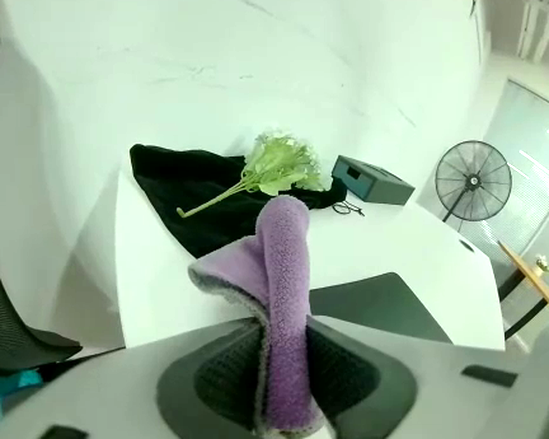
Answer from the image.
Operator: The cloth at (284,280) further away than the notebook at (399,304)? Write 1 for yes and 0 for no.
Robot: 0
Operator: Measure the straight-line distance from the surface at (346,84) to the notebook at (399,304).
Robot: 0.536 m
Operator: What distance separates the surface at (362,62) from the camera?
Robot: 0.420 m
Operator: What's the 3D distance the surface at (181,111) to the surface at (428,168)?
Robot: 1.868 m
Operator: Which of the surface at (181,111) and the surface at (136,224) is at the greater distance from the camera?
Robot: The surface at (181,111)
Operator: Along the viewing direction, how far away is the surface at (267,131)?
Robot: 0.339 m
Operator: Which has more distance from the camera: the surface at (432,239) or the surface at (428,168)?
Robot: The surface at (428,168)
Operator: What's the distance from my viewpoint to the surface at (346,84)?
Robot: 0.441 m
